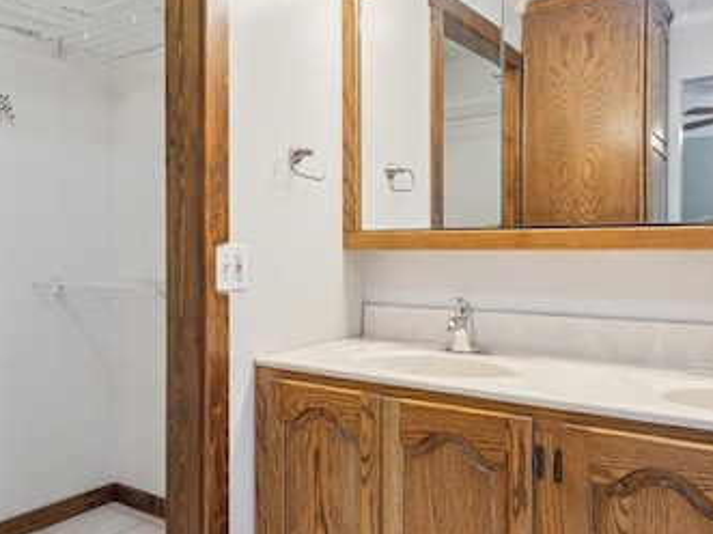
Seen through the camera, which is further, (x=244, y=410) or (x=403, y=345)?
(x=403, y=345)

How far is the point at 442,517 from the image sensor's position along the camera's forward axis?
1452mm

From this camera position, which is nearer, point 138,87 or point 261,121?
point 261,121

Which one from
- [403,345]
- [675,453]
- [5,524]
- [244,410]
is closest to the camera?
[675,453]

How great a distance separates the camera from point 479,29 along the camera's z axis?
1997 millimetres

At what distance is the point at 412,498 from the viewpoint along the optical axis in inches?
58.8

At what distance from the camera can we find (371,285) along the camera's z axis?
2.28 m

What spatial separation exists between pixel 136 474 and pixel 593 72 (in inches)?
97.9

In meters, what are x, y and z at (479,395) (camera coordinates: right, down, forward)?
(0.26, 0.27, 1.41)

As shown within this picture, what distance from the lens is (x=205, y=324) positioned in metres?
1.60

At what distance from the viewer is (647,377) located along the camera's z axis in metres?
1.58

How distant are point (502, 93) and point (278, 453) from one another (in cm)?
122

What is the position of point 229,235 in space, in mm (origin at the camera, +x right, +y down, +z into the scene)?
(-330, -81, 1672)

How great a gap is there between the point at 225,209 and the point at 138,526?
1.79m

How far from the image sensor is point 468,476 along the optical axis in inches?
55.9

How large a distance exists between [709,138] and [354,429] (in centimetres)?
112

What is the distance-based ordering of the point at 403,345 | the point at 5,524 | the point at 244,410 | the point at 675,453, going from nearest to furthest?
the point at 675,453 < the point at 244,410 < the point at 403,345 < the point at 5,524

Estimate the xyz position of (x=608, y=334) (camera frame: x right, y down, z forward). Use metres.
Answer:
(0.69, 0.19, 1.83)

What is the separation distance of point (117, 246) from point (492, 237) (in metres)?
1.83

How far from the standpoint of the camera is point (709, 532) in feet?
3.83

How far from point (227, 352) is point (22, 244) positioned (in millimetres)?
1468

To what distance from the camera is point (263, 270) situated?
71.0 inches

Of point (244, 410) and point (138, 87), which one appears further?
point (138, 87)
